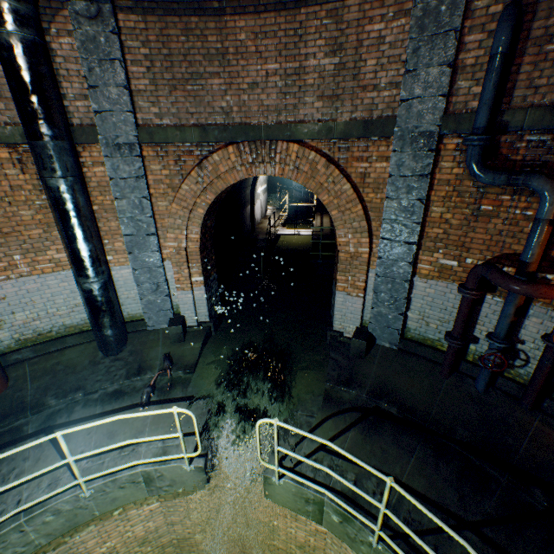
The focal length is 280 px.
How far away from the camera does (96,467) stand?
171 inches

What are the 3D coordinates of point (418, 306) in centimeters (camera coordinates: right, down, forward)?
(290, 61, 567)

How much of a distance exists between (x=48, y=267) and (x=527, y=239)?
858 centimetres

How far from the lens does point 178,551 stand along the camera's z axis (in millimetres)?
5918

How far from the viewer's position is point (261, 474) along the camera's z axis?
466cm

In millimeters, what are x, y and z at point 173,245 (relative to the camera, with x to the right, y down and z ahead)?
(-2346, -716, 6281)

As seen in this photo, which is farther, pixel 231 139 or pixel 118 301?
pixel 118 301

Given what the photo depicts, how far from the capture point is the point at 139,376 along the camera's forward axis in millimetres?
5957

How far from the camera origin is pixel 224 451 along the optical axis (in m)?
4.97

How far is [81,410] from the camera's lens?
530cm

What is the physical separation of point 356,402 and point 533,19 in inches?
246

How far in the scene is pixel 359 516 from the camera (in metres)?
3.48

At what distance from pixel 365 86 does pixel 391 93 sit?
0.45 meters

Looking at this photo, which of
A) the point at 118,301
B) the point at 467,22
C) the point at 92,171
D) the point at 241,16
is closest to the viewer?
the point at 467,22

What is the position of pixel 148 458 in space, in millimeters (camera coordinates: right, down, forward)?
(-2061, 2908, 4441)

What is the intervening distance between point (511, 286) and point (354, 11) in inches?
190

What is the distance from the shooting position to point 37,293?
5.83 m

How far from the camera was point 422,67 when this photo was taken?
418 centimetres

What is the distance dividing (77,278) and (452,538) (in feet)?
24.1

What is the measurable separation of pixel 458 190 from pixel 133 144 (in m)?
5.94

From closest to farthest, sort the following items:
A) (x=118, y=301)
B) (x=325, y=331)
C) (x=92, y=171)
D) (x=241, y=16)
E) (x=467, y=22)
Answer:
1. (x=467, y=22)
2. (x=241, y=16)
3. (x=92, y=171)
4. (x=118, y=301)
5. (x=325, y=331)

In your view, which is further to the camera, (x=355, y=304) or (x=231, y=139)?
(x=355, y=304)

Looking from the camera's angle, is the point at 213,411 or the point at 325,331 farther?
the point at 325,331
